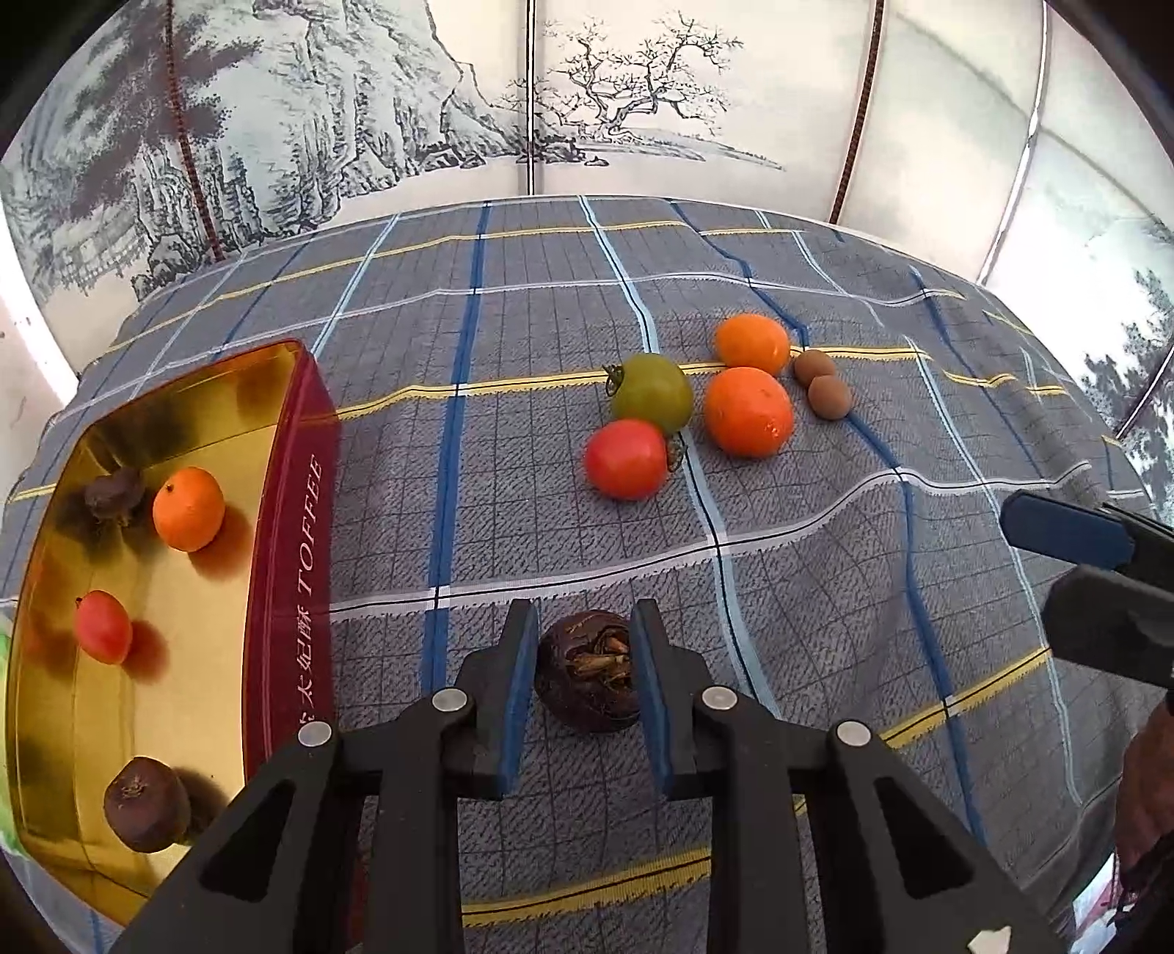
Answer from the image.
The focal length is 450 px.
**Question:** Going sideways from the left border of the picture to the dark brown fruit at pixel (813, 362), would the path cross the red tomato-like fruit at pixel (625, 459)'s horizontal position? Answer in JSON.
**Answer:** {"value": "yes"}

**Question:** To slide the dark brown fruit at pixel (813, 362) toward the centre of the photo, which side of it should you push on, left or right? Answer in JSON.
**Answer:** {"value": "right"}

